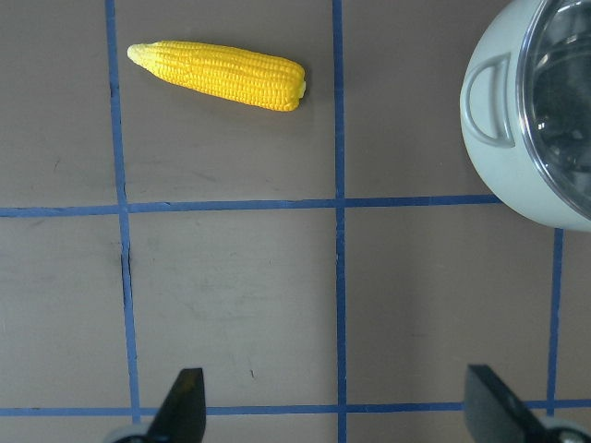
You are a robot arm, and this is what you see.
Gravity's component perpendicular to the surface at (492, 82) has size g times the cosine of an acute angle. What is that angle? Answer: 68°.
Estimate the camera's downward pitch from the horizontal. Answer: 84°.
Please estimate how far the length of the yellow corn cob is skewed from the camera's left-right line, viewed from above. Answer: 12°.
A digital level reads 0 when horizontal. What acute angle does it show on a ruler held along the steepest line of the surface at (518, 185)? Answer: 85°.
